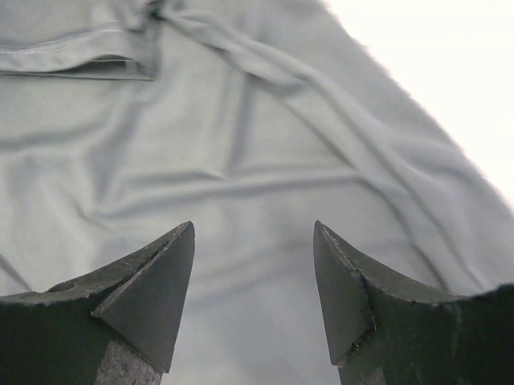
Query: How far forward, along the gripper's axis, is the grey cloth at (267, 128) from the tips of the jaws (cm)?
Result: 11.0 cm.
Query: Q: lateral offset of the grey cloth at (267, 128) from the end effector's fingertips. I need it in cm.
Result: Probably 0.7 cm to the right.
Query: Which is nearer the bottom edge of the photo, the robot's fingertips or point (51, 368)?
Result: Point (51, 368) is nearer the bottom of the photo than the robot's fingertips.
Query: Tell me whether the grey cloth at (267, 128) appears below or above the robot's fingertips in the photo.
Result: The grey cloth at (267, 128) appears above the robot's fingertips in the photo.
